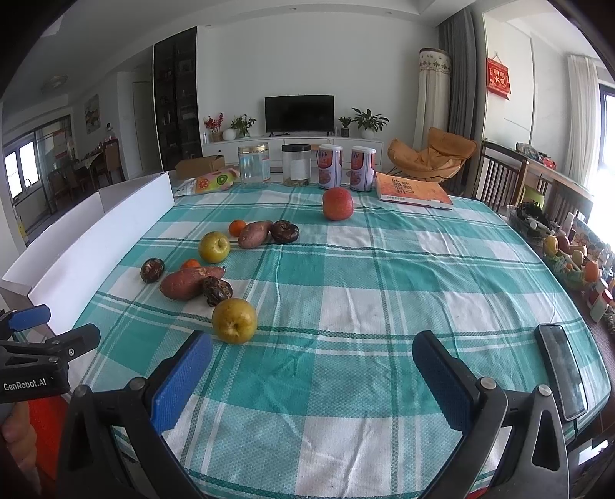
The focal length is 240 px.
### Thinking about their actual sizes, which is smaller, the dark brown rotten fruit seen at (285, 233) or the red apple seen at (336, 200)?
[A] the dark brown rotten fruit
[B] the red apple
A

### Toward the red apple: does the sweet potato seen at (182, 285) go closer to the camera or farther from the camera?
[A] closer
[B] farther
B

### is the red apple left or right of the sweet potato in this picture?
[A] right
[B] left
A

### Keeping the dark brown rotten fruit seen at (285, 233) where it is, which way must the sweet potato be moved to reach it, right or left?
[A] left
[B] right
B

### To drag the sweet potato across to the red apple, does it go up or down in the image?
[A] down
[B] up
B

